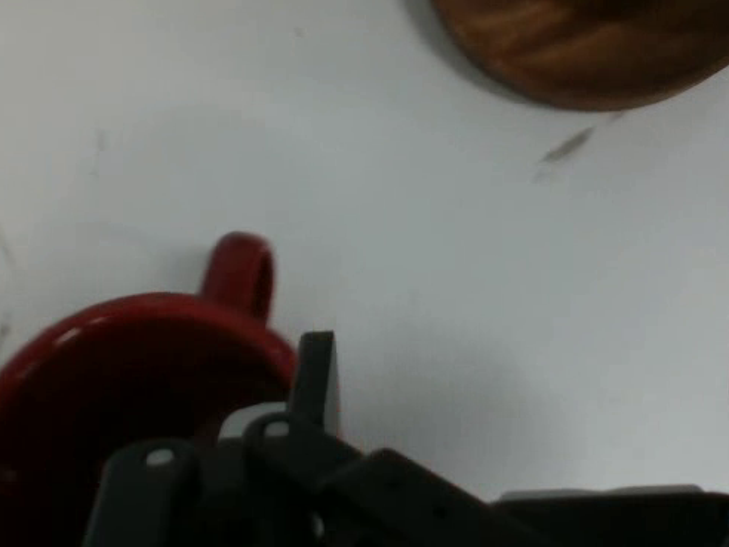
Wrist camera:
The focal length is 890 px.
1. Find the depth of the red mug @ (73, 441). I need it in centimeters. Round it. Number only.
27
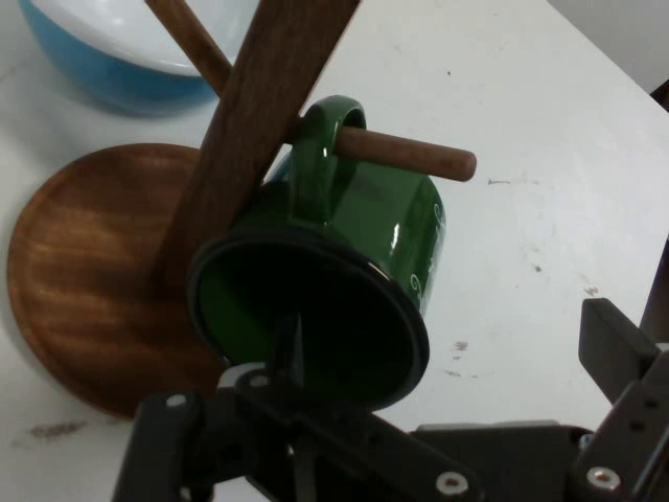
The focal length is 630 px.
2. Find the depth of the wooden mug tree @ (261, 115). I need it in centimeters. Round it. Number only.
20
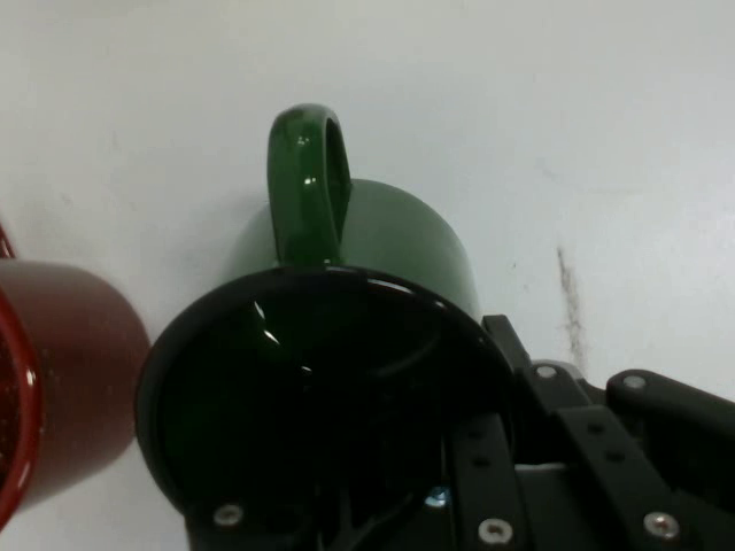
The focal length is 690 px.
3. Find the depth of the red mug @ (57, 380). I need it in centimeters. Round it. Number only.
20
